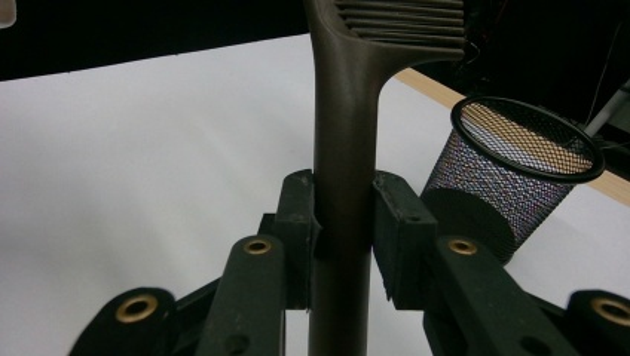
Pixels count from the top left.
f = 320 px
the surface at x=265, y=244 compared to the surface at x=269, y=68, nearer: the surface at x=265, y=244
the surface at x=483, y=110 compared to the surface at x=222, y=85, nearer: the surface at x=483, y=110
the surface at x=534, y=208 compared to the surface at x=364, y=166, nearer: the surface at x=364, y=166
